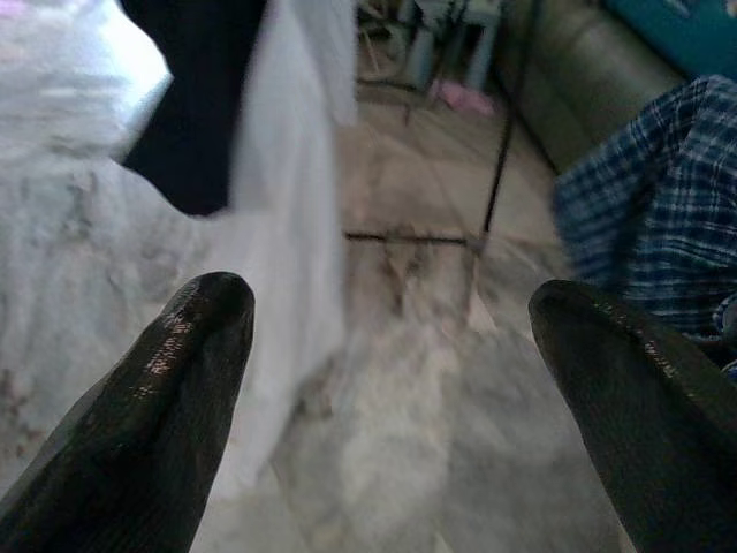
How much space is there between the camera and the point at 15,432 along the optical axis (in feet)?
2.452

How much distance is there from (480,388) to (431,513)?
0.264 meters

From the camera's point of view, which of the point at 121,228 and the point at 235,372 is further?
the point at 121,228

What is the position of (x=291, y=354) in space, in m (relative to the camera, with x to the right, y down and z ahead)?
(-0.072, 0.070, 0.414)

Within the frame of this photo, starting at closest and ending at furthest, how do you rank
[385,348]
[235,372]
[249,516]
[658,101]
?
[235,372]
[658,101]
[249,516]
[385,348]

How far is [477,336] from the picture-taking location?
1.016 metres

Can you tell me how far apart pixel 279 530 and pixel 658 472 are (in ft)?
2.518

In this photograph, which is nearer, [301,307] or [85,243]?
[301,307]

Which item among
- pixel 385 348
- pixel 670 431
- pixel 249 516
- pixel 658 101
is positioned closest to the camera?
pixel 670 431

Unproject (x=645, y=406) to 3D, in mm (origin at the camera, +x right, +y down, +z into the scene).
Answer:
(40, 19, 68)

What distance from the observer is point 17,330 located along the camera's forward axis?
85.5cm

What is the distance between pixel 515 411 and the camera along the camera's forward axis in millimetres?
915

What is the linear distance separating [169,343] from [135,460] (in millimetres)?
18

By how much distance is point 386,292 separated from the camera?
3.449 feet

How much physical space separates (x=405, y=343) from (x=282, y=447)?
32.3 cm

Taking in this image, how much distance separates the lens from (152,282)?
0.964 metres

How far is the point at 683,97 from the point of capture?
0.310m

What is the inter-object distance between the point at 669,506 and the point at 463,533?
2.650ft

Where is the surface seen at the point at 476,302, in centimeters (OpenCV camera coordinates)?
(24.1, 6.3, 108.1)

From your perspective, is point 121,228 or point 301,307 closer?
point 301,307

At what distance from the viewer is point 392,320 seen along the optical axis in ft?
3.286

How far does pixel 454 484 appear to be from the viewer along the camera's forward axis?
2.649 feet
